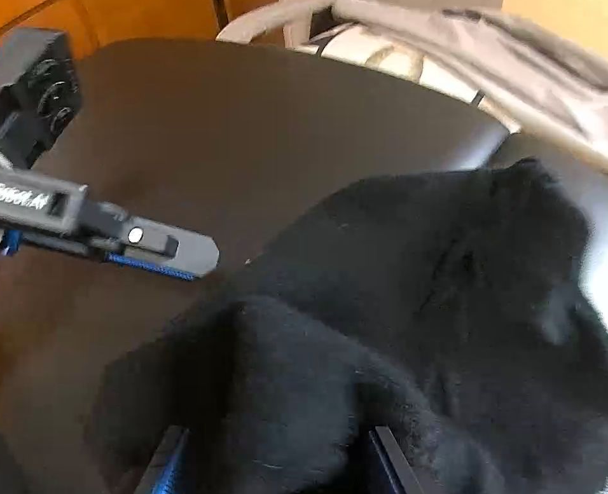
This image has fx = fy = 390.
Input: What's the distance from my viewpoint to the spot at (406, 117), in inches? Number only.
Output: 16.4
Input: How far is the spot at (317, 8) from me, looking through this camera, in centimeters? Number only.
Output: 81.1
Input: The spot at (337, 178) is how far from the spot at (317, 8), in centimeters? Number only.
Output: 69.0
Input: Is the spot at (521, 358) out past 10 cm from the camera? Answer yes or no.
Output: Yes
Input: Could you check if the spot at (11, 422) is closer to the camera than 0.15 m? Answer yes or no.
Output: No
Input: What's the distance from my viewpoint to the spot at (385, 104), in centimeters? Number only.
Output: 43.8
